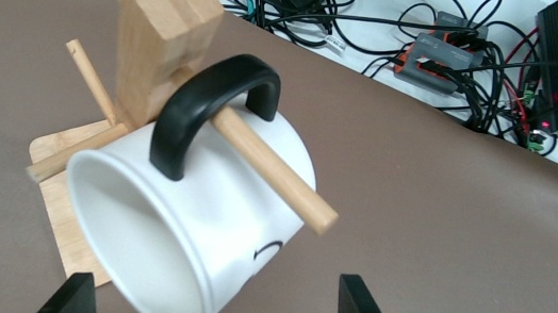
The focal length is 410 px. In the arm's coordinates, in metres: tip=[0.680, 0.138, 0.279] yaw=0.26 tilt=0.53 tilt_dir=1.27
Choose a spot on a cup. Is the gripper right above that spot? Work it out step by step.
Cup: pixel (169, 259)
Spot straight below the gripper: (217, 296)
Gap right in the image ≈ -0.013 m
Gap up in the image ≈ 0.019 m
Image right, in the arm's axes = (cos(yaw), sin(yaw)) = (cos(0.26), sin(0.26)) = (0.966, 0.257)
Image up, in the arm's axes = (-sin(yaw), cos(yaw)) = (-0.257, 0.966)
Move = gap right × image right + gap up × image up = -0.013 × (0.966, 0.257) + 0.019 × (-0.257, 0.966) = (-0.017, 0.015) m
New position = tip + move = (0.680, 0.138) + (-0.017, 0.015) = (0.663, 0.153) m
Distance to move = √((-0.017)² + 0.015²) = 0.023 m
Lined up (within 0.02 m)? 0.023 ≥ 0.02, so no
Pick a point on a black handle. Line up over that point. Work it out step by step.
Black handle: pixel (222, 82)
Spot straight below the gripper: (217, 296)
Gap right in the image ≈ -0.009 m
Gap up in the image ≈ 0.073 m
Image right, in the arm's axes = (cos(yaw), sin(yaw)) = (cos(0.26), sin(0.26)) = (0.966, 0.257)
Image up, in the arm's axes = (-sin(yaw), cos(yaw)) = (-0.257, 0.966)
Move = gap right × image right + gap up × image up = -0.009 × (0.966, 0.257) + 0.073 × (-0.257, 0.966) = (-0.027, 0.068) m
New position = tip + move = (0.680, 0.138) + (-0.027, 0.068) = (0.653, 0.206) m
Distance to move = √((-0.027)² + 0.068²) = 0.073 m
Already lined up (within 0.02 m)? 0.073 ≥ 0.02, so no
